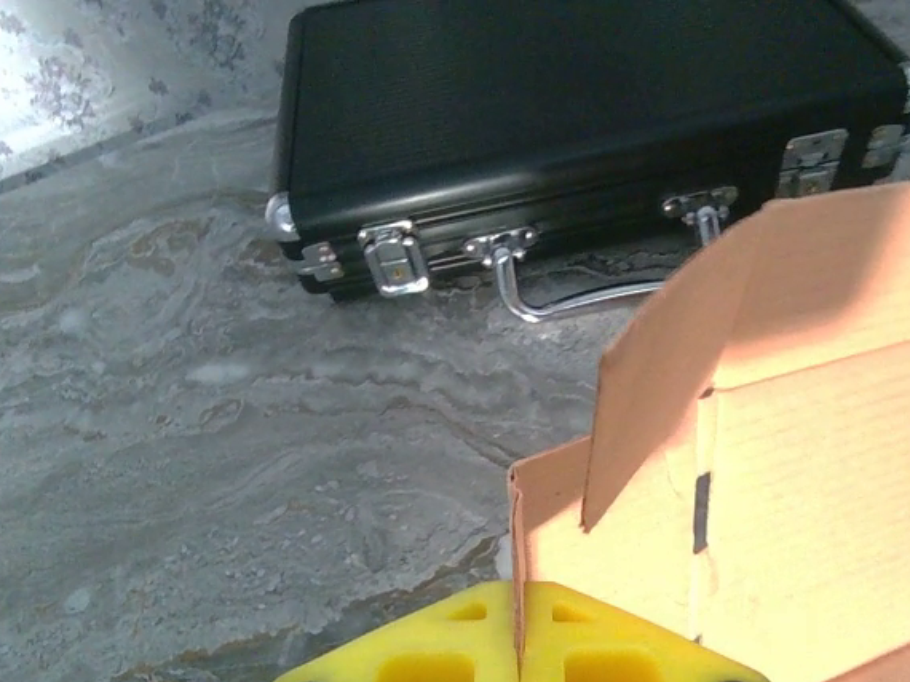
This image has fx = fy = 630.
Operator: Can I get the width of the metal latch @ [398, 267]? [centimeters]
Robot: 2.6 cm.
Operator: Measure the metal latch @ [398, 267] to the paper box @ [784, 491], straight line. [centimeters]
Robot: 20.4 cm.
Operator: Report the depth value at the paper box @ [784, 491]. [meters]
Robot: 0.137 m.
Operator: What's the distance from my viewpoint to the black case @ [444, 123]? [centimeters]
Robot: 29.3 cm.
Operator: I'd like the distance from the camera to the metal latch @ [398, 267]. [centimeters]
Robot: 28.9 cm.
